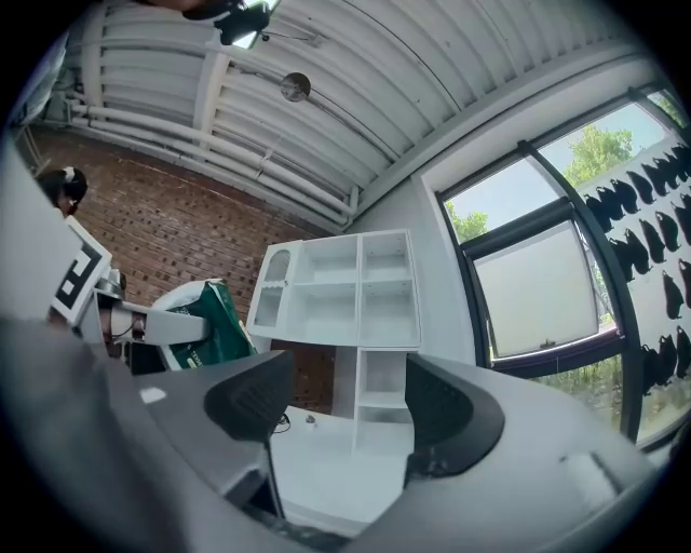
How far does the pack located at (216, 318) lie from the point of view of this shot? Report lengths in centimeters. The depth is 14.9 centimeters.
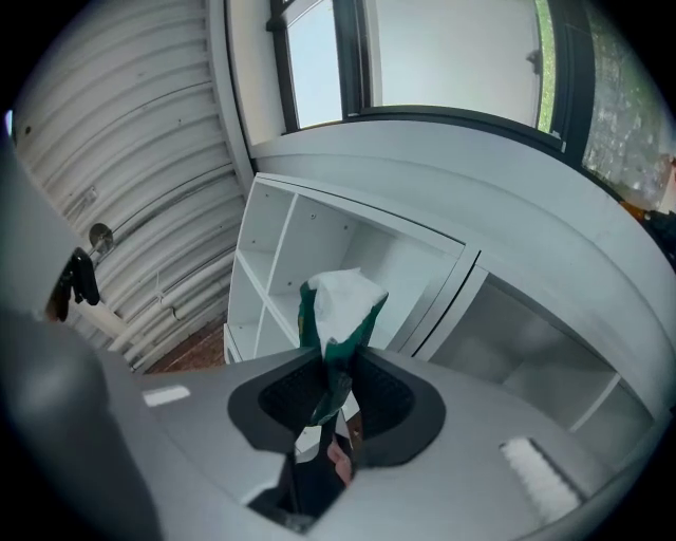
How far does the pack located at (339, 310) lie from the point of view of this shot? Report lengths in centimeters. The depth is 10.2 centimeters.
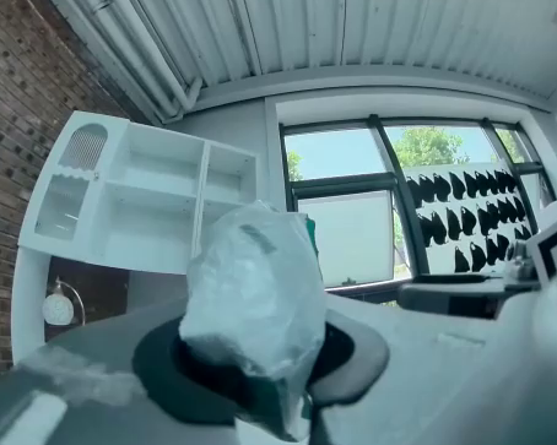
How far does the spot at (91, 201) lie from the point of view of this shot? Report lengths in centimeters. The depth is 46.2 centimeters.
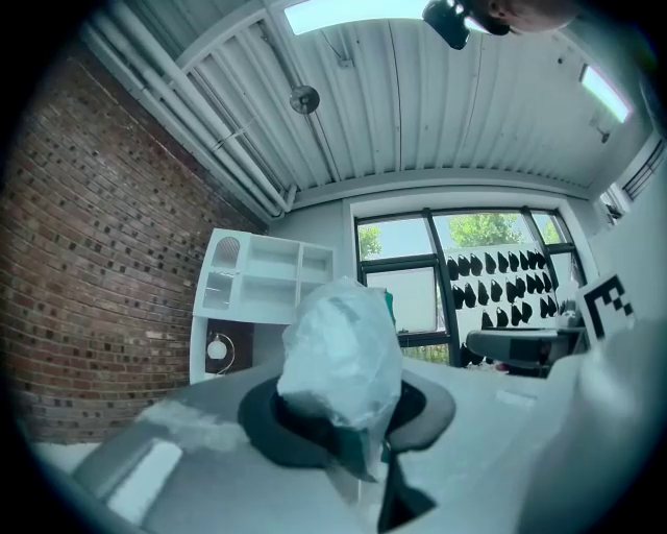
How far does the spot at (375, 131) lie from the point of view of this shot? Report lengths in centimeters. The depth is 117.1 centimeters.
